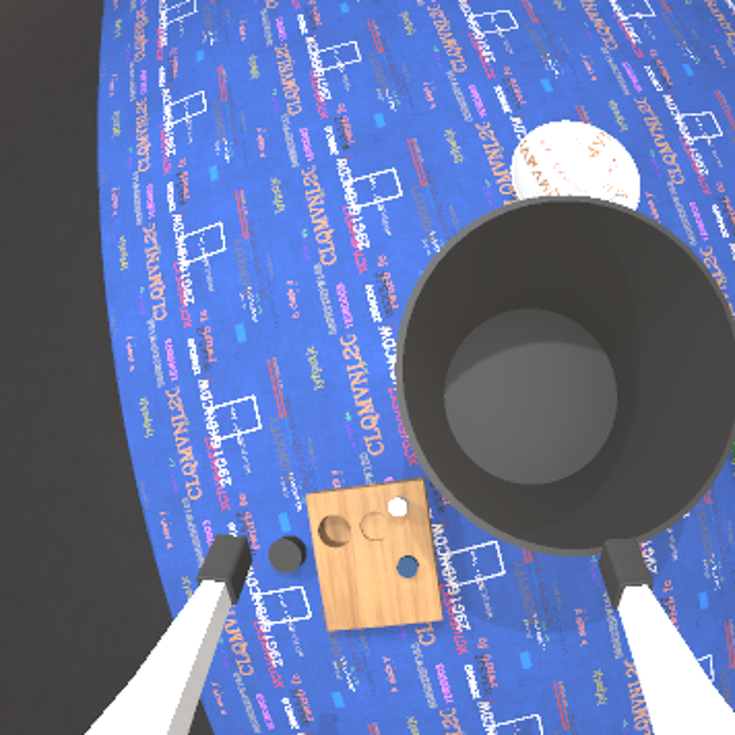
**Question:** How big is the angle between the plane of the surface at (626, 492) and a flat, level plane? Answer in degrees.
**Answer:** 83 degrees

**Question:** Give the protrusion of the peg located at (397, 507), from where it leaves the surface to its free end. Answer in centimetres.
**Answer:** 2 cm

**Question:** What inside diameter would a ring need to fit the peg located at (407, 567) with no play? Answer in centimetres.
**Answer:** 2 cm

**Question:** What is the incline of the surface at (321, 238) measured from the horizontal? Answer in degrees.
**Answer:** 0 degrees

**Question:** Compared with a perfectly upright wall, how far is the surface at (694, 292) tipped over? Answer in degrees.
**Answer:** 4 degrees

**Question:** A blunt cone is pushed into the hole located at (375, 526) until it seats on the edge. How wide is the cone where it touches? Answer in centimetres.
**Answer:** 3 cm

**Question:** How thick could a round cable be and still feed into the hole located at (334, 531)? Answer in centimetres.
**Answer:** 3 cm

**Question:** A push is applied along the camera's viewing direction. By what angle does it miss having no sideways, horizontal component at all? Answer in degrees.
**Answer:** 11 degrees

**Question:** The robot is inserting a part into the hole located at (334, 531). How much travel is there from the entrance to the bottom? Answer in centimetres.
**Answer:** 3 cm

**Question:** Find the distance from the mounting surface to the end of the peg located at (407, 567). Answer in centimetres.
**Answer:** 1 cm

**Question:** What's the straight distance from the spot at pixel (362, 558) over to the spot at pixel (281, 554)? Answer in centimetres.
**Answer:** 8 cm

